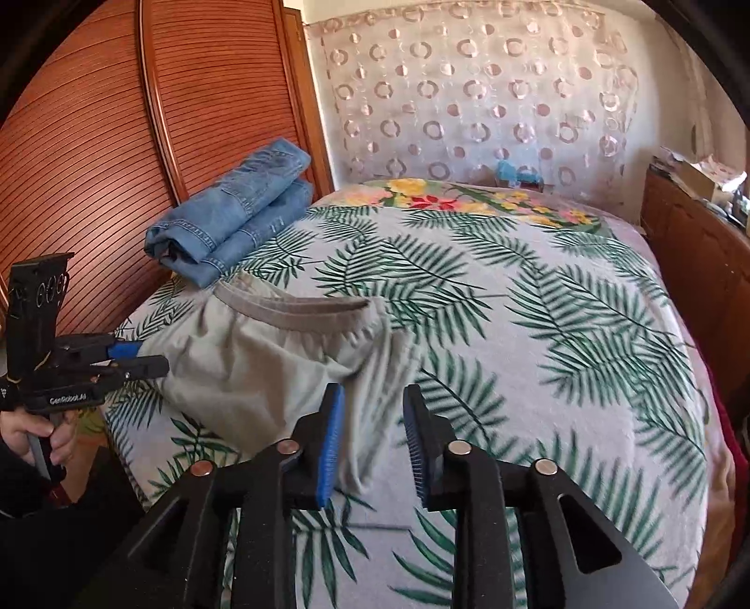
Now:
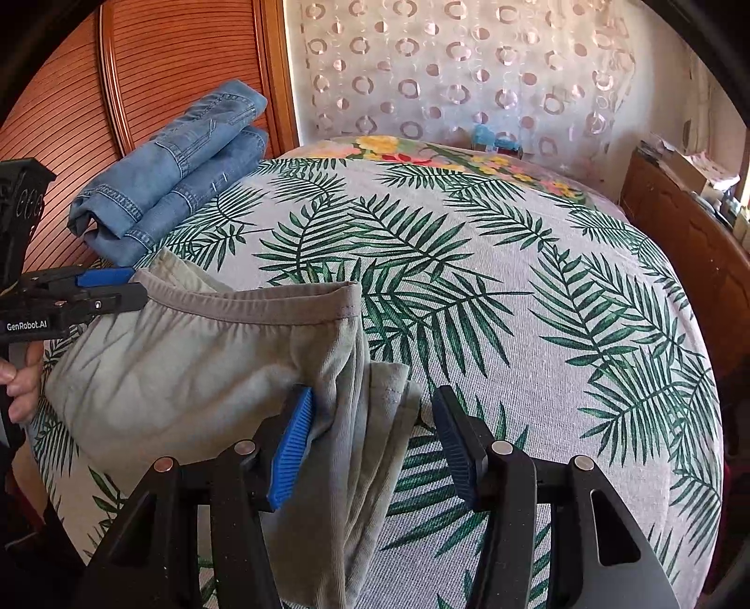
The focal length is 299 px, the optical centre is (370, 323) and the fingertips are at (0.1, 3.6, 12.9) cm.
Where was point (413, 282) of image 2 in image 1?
[423, 292]
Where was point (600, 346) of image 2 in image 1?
[561, 327]
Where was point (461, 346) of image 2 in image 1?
[452, 329]
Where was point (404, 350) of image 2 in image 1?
[415, 331]
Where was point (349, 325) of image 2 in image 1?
[374, 327]
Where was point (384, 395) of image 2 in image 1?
[398, 361]
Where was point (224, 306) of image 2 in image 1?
[284, 317]
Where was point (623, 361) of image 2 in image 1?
[582, 337]
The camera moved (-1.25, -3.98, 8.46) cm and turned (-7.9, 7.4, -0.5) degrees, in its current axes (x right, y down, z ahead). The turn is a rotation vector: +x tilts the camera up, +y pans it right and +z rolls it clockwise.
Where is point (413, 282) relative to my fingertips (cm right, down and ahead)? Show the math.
In image 1: (423, 292)
Lens distortion: small
Corrected for the turn = (423, 292) rotated by (7.9, -7.4, 0.5) degrees = (385, 250)
Shift in y = 250 - 282 = -32 px
Pixels from centre = 250 - 323 = -73 px
Depth = (focal length * move down - pixels from centre * move ahead) / shift = (299 * (-3.98) - (-73) * 8.46) / (-32) = (-1190.02 - (-617.58)) / (-32) = -572.44 / (-32) = 17.9 cm
Right of the camera = (x - centre x) * depth / focal length = (413 - 370) * 17.9 / 299 = 2.6 cm
Down from the camera = (y - centre y) * depth / focal length = (282 - 323) * 17.9 / 299 = -2.5 cm
Offset = (right, down, depth) - fingertips = (2.6, -2.5, 17.9) - (0.1, 3.6, 12.9) = (2.5, -6.1, 5.0) cm
Between the fingers? no
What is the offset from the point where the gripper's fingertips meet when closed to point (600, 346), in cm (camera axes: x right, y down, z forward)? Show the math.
In image 1: (561, 327)
Lens distortion: too large to triangulate
Depth by eye ≈ 14.3 cm
Right of the camera ≈ 14.2 cm
Down from the camera ≈ 1.4 cm
Offset = (right, down, depth) - fingertips = (14.2, 1.4, 14.3) - (0.1, 3.6, 12.9) = (14.1, -2.2, 1.4) cm
Between the fingers? no
